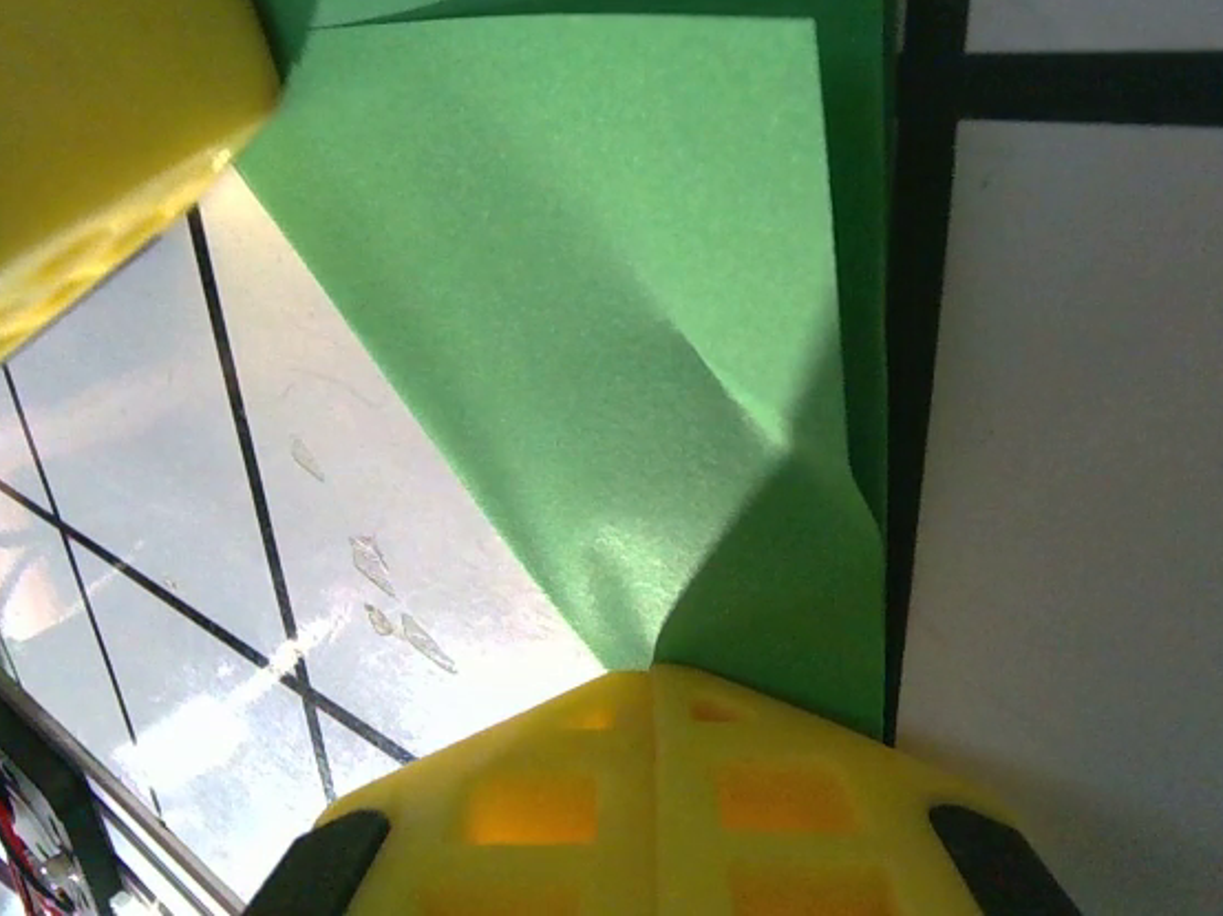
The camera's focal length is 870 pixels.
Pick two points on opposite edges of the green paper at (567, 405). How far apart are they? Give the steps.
True size ≈ 6.4 cm
Opposite edges: (517, 19), (600, 658)
Apparent size = √((600 − 517)² + (658 − 19)²) = 644 px
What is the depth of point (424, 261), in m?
0.089
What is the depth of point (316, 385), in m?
0.114
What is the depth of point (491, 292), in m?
0.085
